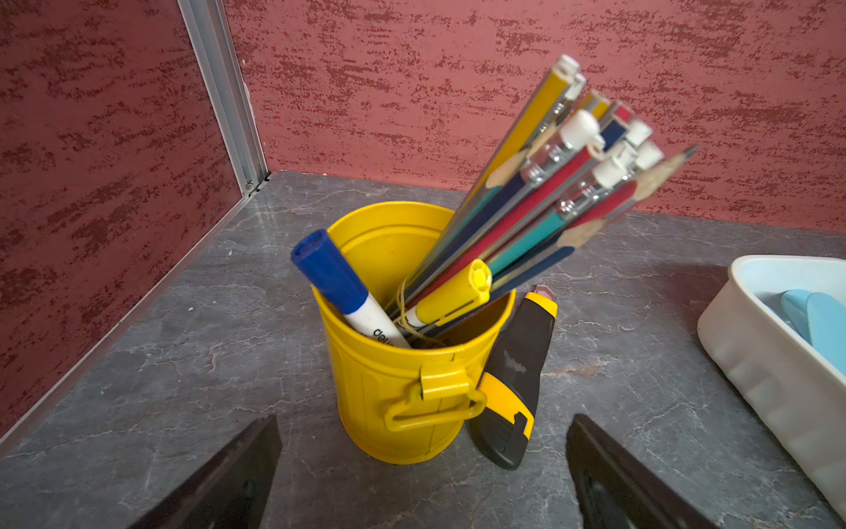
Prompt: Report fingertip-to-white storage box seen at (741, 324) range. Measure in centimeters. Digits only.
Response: 26.3

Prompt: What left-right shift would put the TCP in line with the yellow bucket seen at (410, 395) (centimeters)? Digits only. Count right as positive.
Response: -0.4

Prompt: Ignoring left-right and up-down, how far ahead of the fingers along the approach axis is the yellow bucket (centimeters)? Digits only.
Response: 1.8

